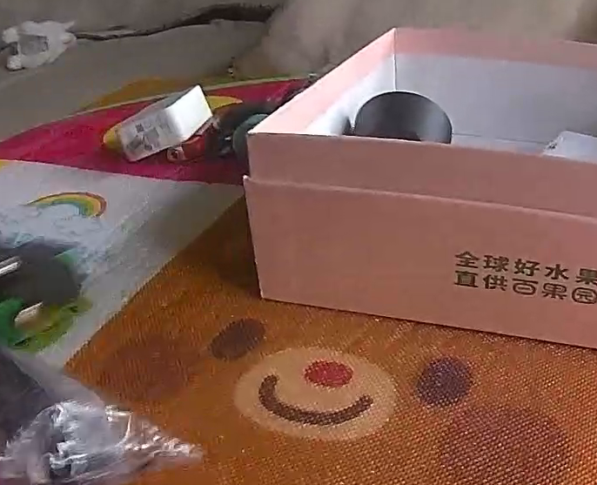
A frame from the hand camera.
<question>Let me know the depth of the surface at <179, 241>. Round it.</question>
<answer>30cm</answer>
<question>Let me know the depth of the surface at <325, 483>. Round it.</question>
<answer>17cm</answer>
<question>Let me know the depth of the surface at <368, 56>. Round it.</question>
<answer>34cm</answer>
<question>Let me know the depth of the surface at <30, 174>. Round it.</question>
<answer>40cm</answer>
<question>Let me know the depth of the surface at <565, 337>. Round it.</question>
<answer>21cm</answer>
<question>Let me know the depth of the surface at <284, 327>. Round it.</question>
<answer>24cm</answer>
